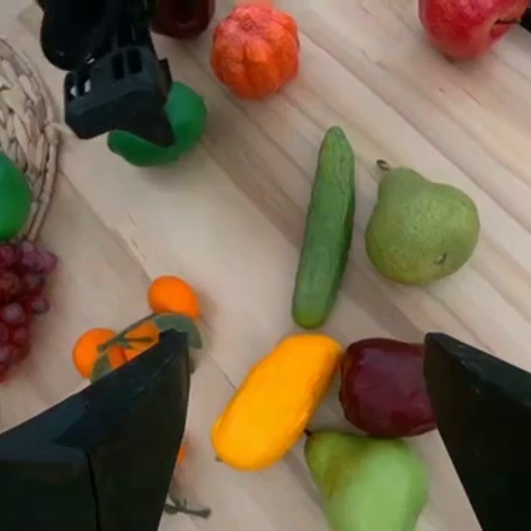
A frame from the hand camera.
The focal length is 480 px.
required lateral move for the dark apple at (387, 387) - Right
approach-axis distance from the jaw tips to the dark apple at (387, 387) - 6.7 inches
